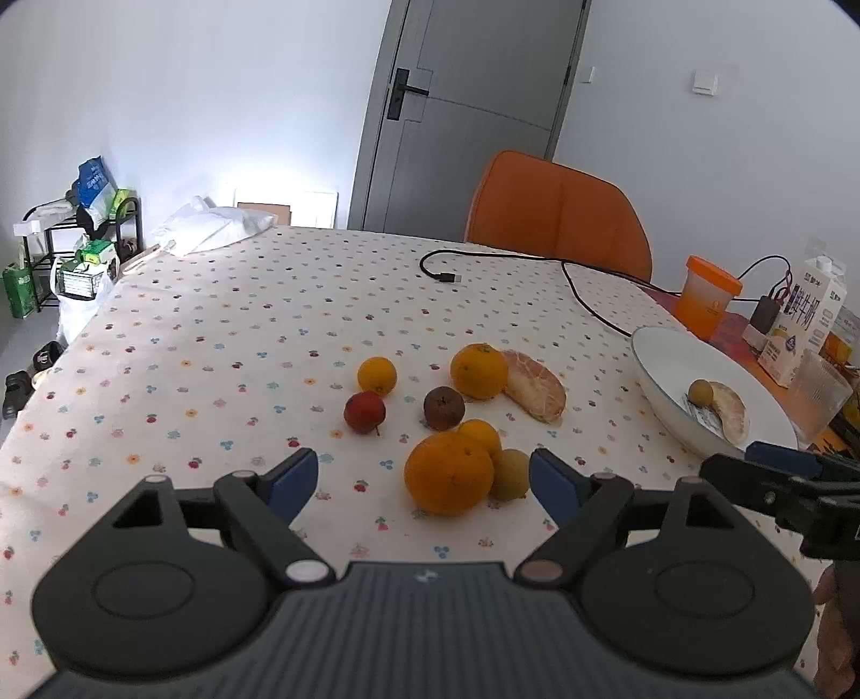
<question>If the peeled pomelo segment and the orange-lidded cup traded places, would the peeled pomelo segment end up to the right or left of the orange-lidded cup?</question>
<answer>right</answer>
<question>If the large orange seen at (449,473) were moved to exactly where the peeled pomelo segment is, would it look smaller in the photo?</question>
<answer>yes</answer>
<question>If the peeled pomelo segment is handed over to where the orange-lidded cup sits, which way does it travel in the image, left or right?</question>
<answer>right</answer>
